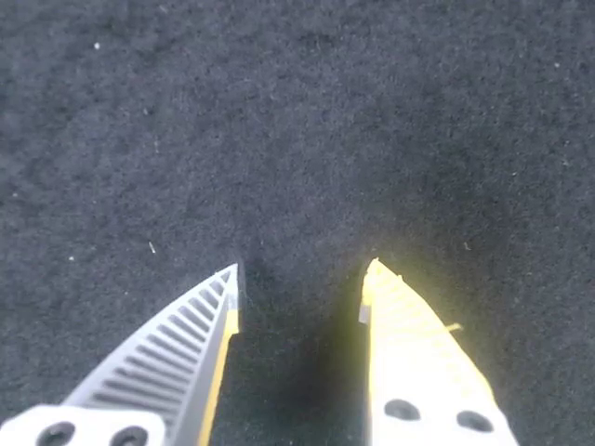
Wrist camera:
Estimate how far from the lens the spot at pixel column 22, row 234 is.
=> 11.1 cm.
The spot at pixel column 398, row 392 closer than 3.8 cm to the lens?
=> No.
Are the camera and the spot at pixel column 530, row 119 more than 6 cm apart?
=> Yes.
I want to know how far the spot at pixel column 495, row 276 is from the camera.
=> 13.4 cm.
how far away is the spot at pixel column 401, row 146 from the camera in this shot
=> 12.1 cm.
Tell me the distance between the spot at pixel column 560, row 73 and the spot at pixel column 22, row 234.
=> 15.7 cm.
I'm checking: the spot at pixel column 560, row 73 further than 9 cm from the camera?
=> Yes.
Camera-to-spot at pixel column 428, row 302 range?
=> 13.2 cm.
